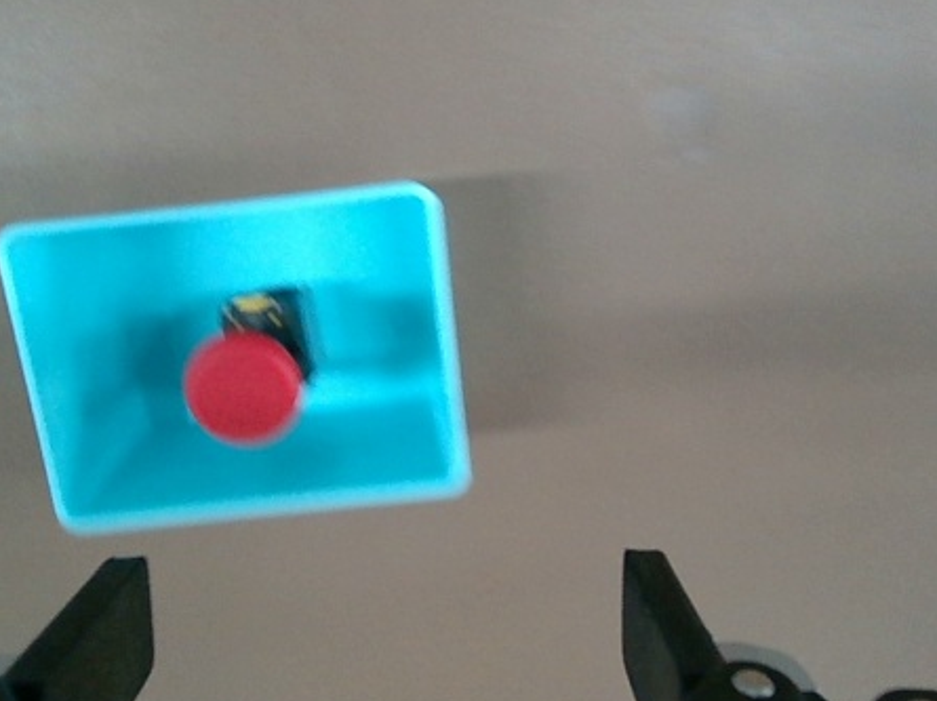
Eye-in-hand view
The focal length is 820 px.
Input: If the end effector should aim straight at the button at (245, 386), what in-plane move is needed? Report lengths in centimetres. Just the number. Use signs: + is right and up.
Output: (-5.4, 1.4)
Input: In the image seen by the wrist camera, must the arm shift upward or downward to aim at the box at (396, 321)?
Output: up
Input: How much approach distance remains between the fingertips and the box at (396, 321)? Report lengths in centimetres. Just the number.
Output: 17.8
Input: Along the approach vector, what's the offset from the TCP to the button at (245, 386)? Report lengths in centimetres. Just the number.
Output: 10.1
